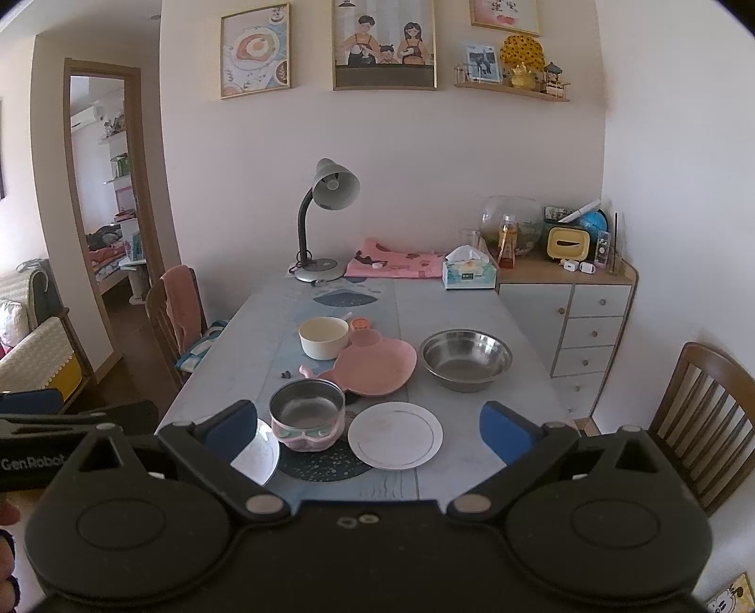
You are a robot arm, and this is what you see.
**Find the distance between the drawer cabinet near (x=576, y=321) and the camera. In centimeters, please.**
roughly 113.2 cm

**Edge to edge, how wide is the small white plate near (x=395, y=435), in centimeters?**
roughly 15.7 cm

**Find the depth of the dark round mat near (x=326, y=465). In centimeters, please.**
roughly 51.2 cm

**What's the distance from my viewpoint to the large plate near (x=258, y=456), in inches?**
roughly 20.4 in

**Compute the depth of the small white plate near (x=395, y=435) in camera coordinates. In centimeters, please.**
roughly 56.5 cm

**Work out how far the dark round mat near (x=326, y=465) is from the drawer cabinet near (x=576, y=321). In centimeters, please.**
roughly 105.5 cm

